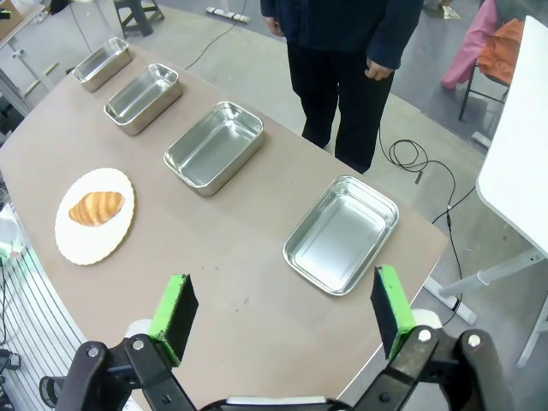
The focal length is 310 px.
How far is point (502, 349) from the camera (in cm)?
113.1
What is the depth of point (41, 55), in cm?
205.4
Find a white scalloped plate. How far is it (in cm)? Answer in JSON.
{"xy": [84, 246], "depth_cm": 55.9}
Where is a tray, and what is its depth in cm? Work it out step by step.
Pixel: (331, 247)
Endpoints: (310, 210), (373, 258)
Apparent size = sqrt((373 - 310)**2 + (258 - 210)**2) = 79 px
Actual size ~ 13.5 cm
Depth = focal length * actual size / apparent size = 310 * 13.5 / 79 = 53.0 cm
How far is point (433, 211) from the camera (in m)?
1.459
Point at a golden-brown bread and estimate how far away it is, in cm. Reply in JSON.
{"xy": [98, 207], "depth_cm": 56.2}
